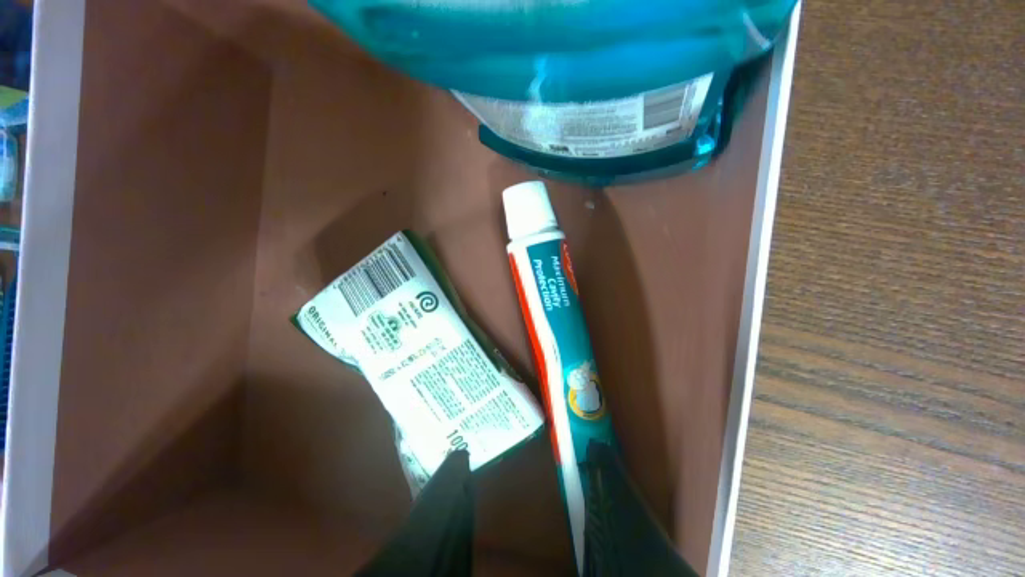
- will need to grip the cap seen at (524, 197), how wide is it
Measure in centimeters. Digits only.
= 1.6
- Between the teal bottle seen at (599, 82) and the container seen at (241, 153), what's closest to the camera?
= teal bottle
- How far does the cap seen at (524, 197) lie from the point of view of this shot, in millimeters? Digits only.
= 189
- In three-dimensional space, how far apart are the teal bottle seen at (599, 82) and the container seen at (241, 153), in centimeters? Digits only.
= 18.0
